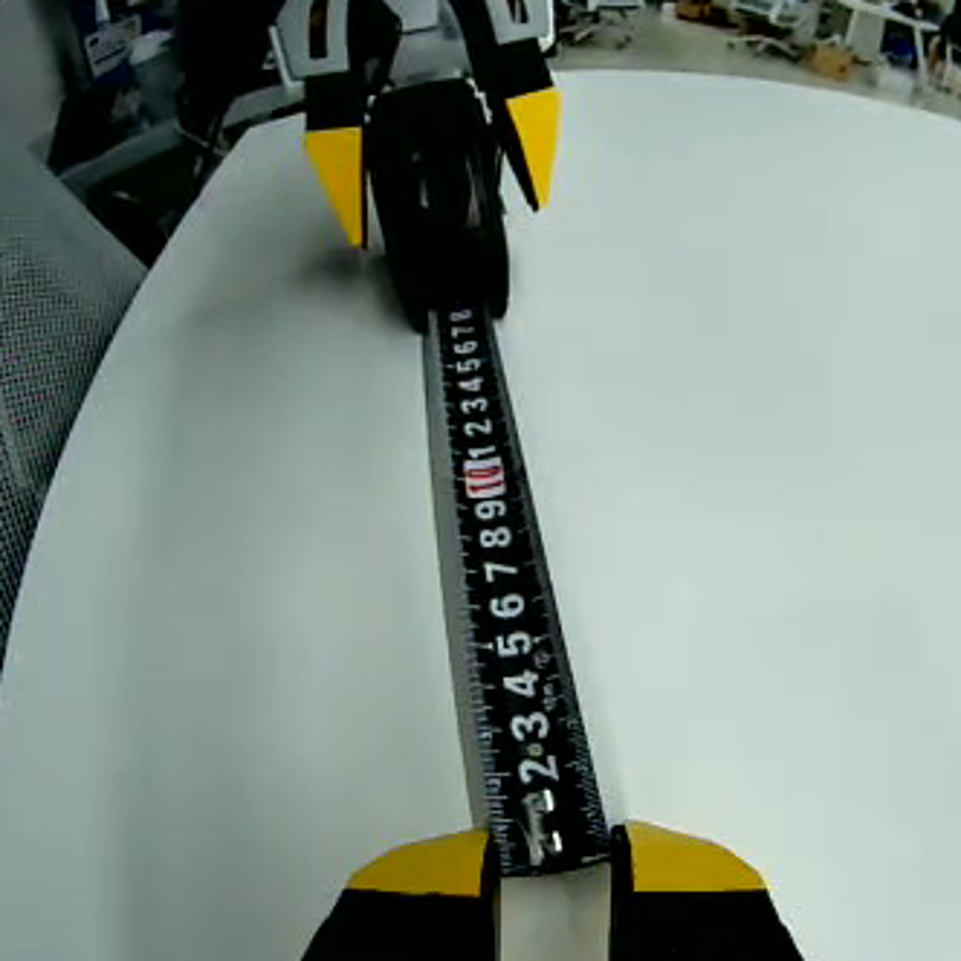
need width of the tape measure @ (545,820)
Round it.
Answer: That'd be about 1 in.
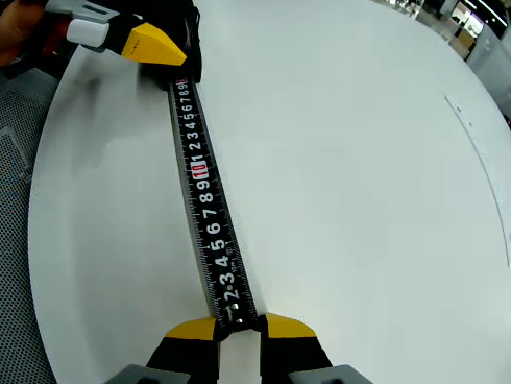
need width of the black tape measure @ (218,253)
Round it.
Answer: That'd be about 1 in.
